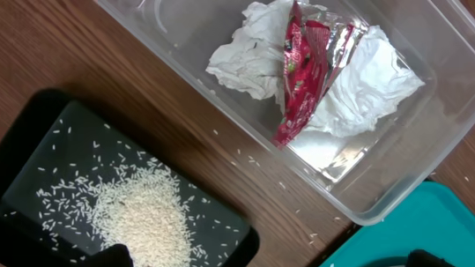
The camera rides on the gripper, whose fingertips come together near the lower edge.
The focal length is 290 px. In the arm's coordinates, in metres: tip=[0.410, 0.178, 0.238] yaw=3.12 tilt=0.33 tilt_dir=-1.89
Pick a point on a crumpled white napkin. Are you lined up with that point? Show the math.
Crumpled white napkin: pixel (366, 88)
Spot straight below the gripper: (248, 158)
Error right in the image: about 0.126 m
Error up in the image: about 0.079 m
Image right, in the arm's axes = (cos(yaw), sin(yaw)) = (cos(3.12), sin(3.12)) = (-1.000, 0.022)
Image up, in the arm's axes = (-sin(yaw), cos(yaw)) = (-0.022, -1.000)
Move = error right * image right + error up * image up = 0.126 * (-1.000, 0.022) + 0.079 * (-0.022, -1.000) = (-0.128, -0.076) m
Goal = tip + move = (0.410, 0.178) + (-0.128, -0.076) = (0.282, 0.102) m
Distance to move = sqrt((-0.128)^2 + (-0.076)^2) = 0.149 m
Lined up (within 0.02 m)? 0.149 >= 0.02, so no
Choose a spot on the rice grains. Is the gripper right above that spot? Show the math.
Rice grains: pixel (146, 221)
Spot straight below the gripper: (248, 158)
Error right in the image: about -0.119 m
Error up in the image: about -0.074 m
Image right, in the arm's axes = (cos(yaw), sin(yaw)) = (cos(3.12), sin(3.12)) = (-1.000, 0.022)
Image up, in the arm's axes = (-sin(yaw), cos(yaw)) = (-0.022, -1.000)
Move = error right * image right + error up * image up = -0.119 * (-1.000, 0.022) + (-0.074) * (-0.022, -1.000) = (0.121, 0.071) m
Goal = tip + move = (0.410, 0.178) + (0.121, 0.071) = (0.531, 0.249) m
Distance to move = sqrt(0.121^2 + 0.071^2) = 0.140 m
Lined up (within 0.02 m)? 0.140 >= 0.02, so no
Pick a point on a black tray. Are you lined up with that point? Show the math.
Black tray: pixel (40, 142)
Spot straight below the gripper: (248, 158)
Error right in the image: about -0.228 m
Error up in the image: about 0.019 m
Image right, in the arm's axes = (cos(yaw), sin(yaw)) = (cos(3.12), sin(3.12)) = (-1.000, 0.022)
Image up, in the arm's axes = (-sin(yaw), cos(yaw)) = (-0.022, -1.000)
Move = error right * image right + error up * image up = -0.228 * (-1.000, 0.022) + 0.019 * (-0.022, -1.000) = (0.228, -0.024) m
Goal = tip + move = (0.410, 0.178) + (0.228, -0.024) = (0.638, 0.154) m
Distance to move = sqrt(0.228^2 + (-0.024)^2) = 0.229 m
Lined up (within 0.02 m)? 0.229 >= 0.02, so no
